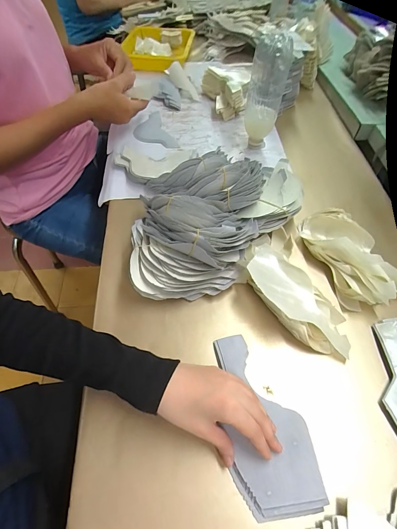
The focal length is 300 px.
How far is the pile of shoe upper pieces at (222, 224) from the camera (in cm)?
49.0
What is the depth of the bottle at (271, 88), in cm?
55.6
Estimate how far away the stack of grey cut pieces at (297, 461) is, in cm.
34.3
